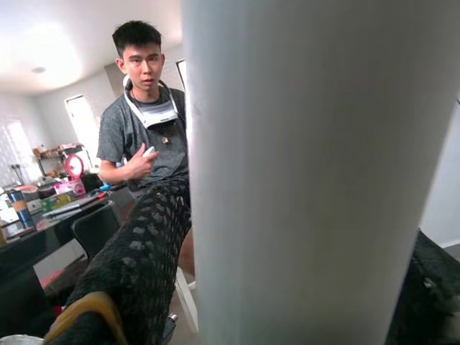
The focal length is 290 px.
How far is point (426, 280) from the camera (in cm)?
5.8
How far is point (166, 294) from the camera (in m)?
0.062
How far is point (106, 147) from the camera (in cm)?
115.3
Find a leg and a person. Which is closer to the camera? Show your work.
Leg: at (316, 172), depth: about 4.8 cm
Person: at (143, 122), depth: about 118.8 cm
Depths: 4.8 < 118.8
Closer: leg
